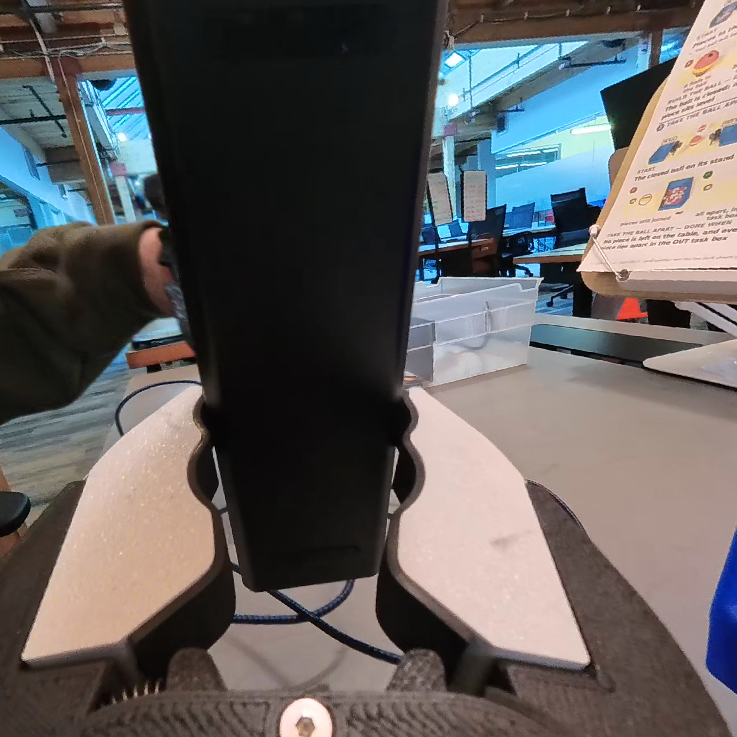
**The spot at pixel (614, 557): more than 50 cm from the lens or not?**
nope

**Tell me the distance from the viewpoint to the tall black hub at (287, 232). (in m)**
0.088 m, roughly.

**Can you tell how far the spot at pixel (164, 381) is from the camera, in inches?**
Approximately 28.9 in.

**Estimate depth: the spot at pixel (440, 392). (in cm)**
Roughly 52.5 cm.

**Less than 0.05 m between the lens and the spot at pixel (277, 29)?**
nope

